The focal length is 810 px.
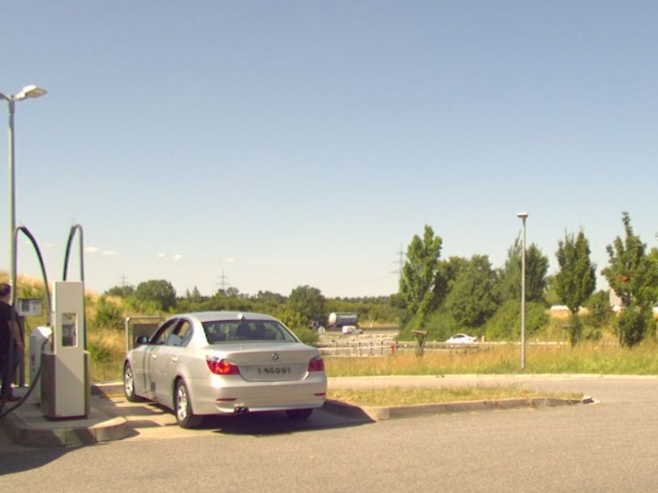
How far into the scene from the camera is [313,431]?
9820mm

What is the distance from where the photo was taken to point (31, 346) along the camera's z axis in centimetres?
1136

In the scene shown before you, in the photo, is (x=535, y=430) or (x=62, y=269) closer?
(x=535, y=430)

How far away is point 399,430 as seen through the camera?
387 inches

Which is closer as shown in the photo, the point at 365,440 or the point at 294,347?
the point at 365,440

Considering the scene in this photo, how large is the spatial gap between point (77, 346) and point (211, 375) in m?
1.68

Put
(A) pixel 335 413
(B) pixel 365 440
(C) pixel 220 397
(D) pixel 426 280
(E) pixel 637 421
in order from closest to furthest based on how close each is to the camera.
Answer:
(B) pixel 365 440 < (C) pixel 220 397 < (E) pixel 637 421 < (A) pixel 335 413 < (D) pixel 426 280

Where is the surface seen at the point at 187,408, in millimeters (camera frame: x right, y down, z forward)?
(-1822, 2025, 10362)

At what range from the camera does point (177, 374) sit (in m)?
10.6

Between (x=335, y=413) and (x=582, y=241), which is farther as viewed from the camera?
(x=582, y=241)

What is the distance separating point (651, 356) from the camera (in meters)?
24.1

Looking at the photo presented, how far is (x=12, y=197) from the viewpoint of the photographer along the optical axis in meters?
14.7

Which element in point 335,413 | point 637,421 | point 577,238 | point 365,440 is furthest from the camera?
point 577,238

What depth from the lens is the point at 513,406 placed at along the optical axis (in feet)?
39.9

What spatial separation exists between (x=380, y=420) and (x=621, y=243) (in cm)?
2144

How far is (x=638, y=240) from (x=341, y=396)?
20.4 meters

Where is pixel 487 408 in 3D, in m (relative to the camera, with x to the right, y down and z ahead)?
(2.38, 2.36, 11.95)

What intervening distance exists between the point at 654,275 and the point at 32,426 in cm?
2513

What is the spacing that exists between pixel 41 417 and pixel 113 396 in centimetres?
342

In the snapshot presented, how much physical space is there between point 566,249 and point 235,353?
29.2m

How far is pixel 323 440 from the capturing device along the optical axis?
9.12 meters

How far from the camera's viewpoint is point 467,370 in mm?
26701

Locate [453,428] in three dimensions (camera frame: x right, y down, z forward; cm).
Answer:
(155, 219, 981)
